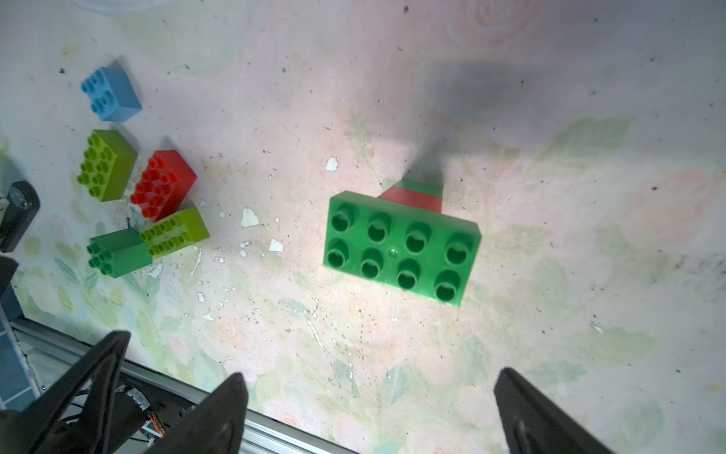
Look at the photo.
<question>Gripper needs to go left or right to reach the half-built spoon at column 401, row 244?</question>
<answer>It's right for the half-built spoon at column 401, row 244.</answer>
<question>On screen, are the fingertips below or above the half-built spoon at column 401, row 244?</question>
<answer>The fingertips appear below the half-built spoon at column 401, row 244 in the camera image.</answer>
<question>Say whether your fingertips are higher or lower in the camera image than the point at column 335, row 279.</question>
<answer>The fingertips are lower in the camera image.</answer>
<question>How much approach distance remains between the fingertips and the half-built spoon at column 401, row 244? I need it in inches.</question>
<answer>1.0 in ahead.</answer>
